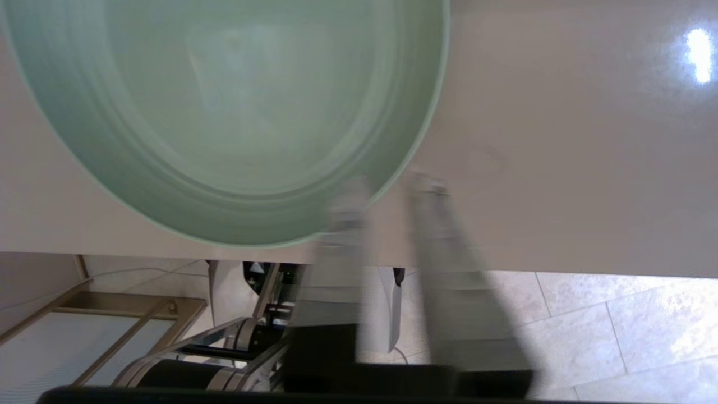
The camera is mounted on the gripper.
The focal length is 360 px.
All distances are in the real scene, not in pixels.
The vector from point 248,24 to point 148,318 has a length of 1552 millimetres.
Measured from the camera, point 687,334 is 1202 millimetres away.
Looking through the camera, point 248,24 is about 179 millimetres away.
